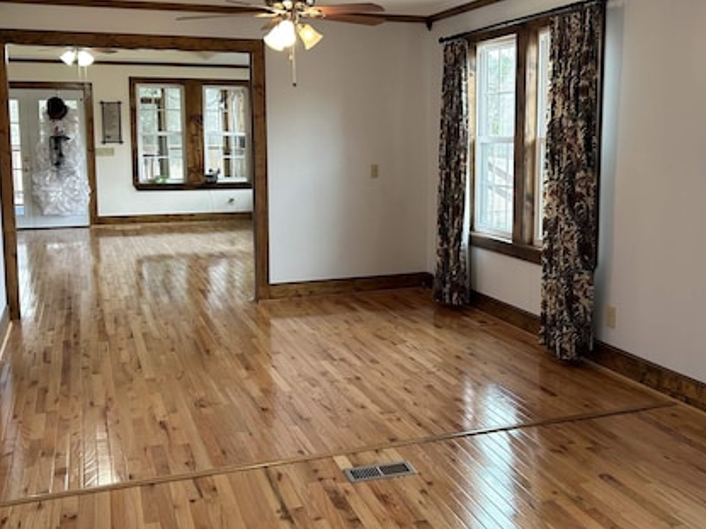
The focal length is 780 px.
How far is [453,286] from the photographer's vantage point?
21.4 feet

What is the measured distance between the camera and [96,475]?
3.47m

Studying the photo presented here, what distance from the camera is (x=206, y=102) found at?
12491mm

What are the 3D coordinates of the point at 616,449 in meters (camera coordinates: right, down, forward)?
(1.23, 0.86, 3.60)

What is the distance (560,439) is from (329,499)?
4.00 feet

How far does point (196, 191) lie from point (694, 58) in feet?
31.7

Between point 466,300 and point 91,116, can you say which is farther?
point 91,116

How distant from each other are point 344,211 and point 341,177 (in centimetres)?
31

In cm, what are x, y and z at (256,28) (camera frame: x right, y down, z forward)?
(-82, -202, 662)

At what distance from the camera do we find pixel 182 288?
7536mm

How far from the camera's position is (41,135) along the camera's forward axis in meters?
11.9

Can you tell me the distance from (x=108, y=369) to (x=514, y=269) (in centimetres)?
297

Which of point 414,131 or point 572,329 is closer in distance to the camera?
point 572,329

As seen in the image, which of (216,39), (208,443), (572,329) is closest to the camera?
(208,443)

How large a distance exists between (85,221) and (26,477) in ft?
30.1

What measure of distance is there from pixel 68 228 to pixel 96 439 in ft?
28.4

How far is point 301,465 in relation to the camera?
3527 millimetres

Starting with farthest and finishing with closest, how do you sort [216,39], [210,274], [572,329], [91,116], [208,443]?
[91,116] → [210,274] → [216,39] → [572,329] → [208,443]

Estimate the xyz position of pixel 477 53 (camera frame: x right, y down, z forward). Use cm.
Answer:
(102, -173, 626)

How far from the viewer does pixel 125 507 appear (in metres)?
3.16

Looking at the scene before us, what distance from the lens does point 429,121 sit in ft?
23.4

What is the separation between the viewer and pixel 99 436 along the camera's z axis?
3918 millimetres

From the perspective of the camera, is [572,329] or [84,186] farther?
[84,186]
